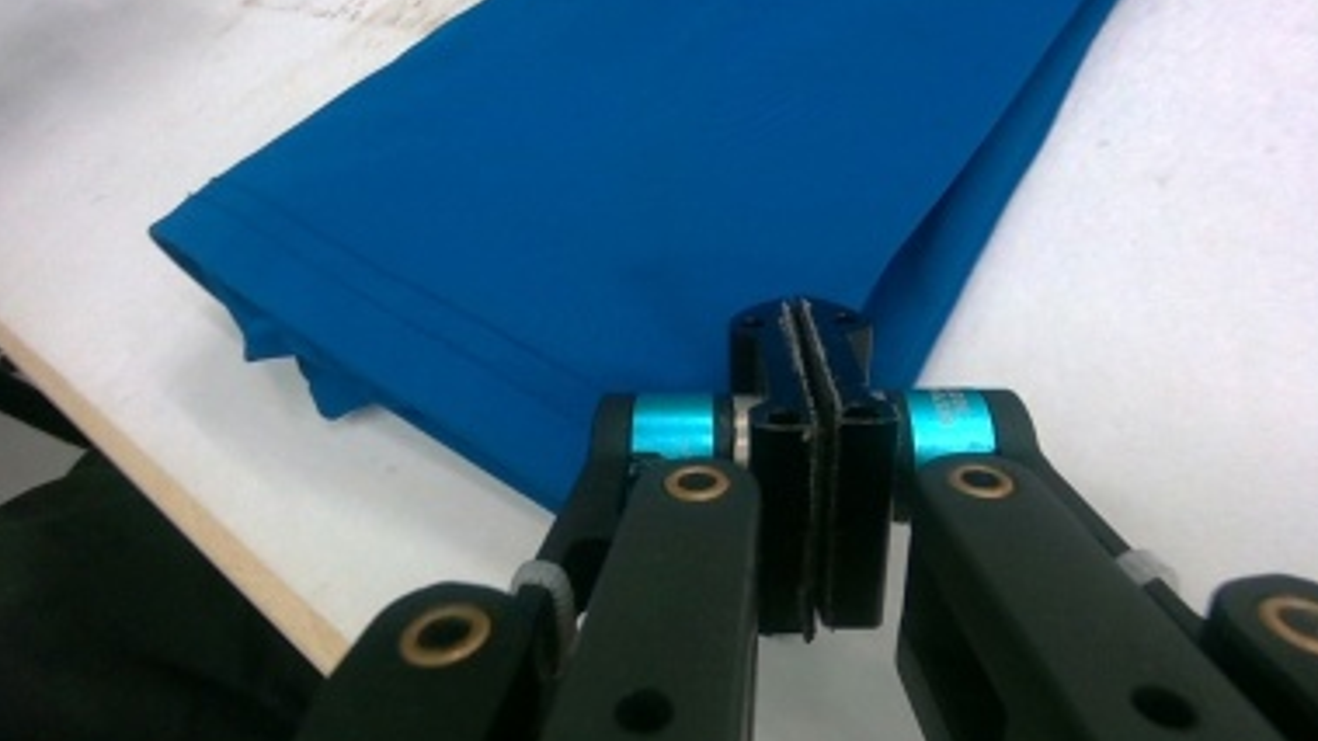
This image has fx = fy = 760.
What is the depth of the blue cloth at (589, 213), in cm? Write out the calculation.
Actual size ≈ 19.3 cm
Edge pixels: (244, 334), (1085, 42)
Apparent size = √((1085 - 244)² + (334 - 42)²) = 890 px
Depth = focal length × actual size / apparent size = 760 × 19.3 / 890 = 16.5 cm
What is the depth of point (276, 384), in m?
0.175
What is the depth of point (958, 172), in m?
0.143
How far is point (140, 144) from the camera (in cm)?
26.1
